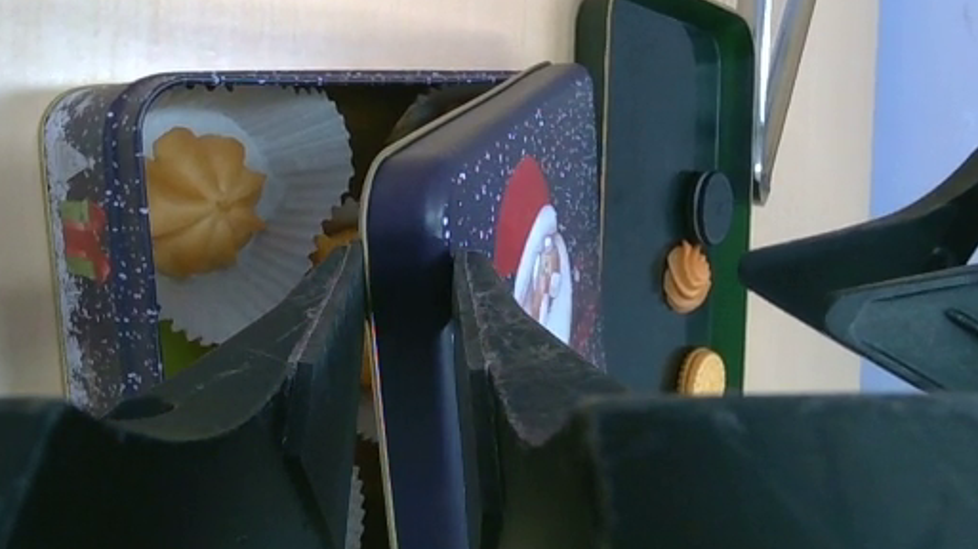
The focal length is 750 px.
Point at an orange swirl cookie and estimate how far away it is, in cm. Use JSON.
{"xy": [689, 273], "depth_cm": 43.7}
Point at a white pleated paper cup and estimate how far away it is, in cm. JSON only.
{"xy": [290, 130], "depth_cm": 24.2}
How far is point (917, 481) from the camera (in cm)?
3.1
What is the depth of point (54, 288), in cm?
19.3
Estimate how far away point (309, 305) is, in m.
0.109
